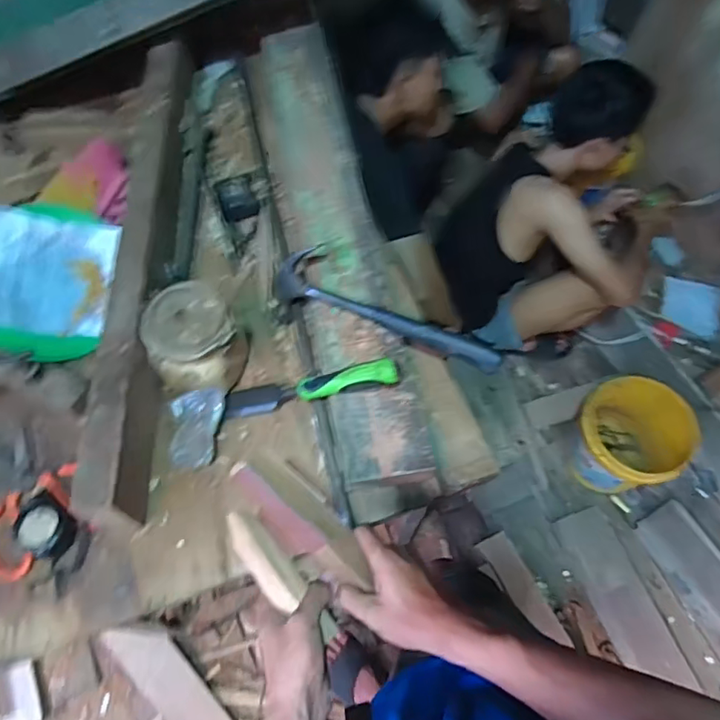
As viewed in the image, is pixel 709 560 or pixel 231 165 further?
pixel 709 560

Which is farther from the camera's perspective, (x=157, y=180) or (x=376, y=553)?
(x=157, y=180)

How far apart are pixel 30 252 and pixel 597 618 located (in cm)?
143.2

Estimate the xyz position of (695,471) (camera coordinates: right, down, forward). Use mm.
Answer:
(893, 298, 1489)

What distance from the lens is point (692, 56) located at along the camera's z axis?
5.107 ft

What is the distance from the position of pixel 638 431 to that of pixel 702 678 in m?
0.59

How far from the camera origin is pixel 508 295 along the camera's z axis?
1516 mm

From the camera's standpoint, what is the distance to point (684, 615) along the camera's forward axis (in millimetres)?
1391

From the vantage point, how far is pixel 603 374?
5.305 ft

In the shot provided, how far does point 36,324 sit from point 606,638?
55.12 inches

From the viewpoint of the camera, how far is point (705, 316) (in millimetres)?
1765

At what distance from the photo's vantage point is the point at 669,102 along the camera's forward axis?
64.46 inches

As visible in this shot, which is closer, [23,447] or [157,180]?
[23,447]

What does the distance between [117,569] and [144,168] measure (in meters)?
0.53

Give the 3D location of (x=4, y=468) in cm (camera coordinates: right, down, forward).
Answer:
(-43.4, 13.3, 68.3)

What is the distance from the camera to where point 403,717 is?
1.505ft

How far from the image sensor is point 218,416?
0.70 meters

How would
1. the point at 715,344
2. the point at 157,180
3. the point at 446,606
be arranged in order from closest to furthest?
the point at 446,606 < the point at 157,180 < the point at 715,344

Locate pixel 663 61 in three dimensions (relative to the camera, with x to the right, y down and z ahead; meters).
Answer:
(0.864, -0.851, 1.593)

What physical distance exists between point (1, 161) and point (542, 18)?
145.2 centimetres

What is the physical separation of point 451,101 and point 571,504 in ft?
3.80

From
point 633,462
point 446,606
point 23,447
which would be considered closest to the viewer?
point 446,606

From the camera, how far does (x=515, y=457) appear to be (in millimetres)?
1549
